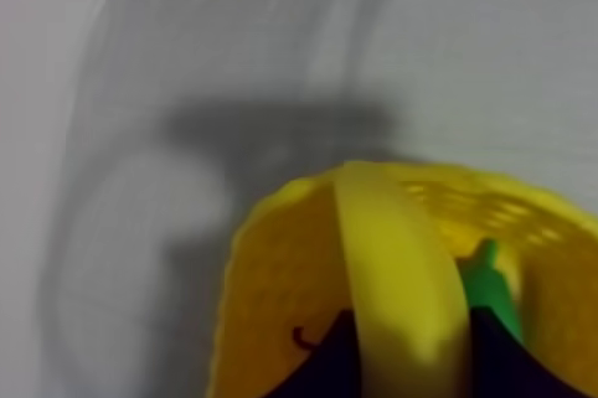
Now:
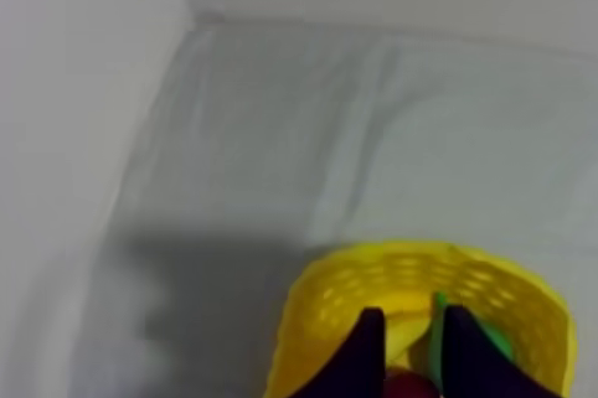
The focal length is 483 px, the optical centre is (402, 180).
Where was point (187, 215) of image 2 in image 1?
[144, 130]
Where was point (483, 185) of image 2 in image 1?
[516, 70]
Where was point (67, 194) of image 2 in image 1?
[6, 127]
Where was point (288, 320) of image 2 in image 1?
[235, 286]
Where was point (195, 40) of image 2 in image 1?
out of view
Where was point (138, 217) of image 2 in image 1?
[92, 139]
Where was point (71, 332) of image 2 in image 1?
[34, 284]
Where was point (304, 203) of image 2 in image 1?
[280, 103]
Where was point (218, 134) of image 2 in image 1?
[177, 25]
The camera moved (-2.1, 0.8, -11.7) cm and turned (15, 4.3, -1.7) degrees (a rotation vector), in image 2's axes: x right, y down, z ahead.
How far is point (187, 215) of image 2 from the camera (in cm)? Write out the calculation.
Same point in image 1: (144, 130)
Lens distortion: too large to triangulate
Estimated depth ≈ 45.3 cm
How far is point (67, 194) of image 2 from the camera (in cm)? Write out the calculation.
Same point in image 1: (6, 127)
Lens distortion: too large to triangulate
Estimated depth ≈ 39.2 cm
